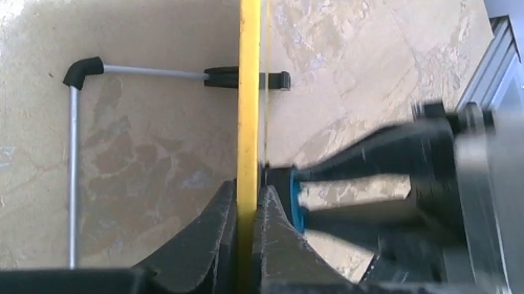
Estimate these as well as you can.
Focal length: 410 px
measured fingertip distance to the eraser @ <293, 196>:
7.6 centimetres
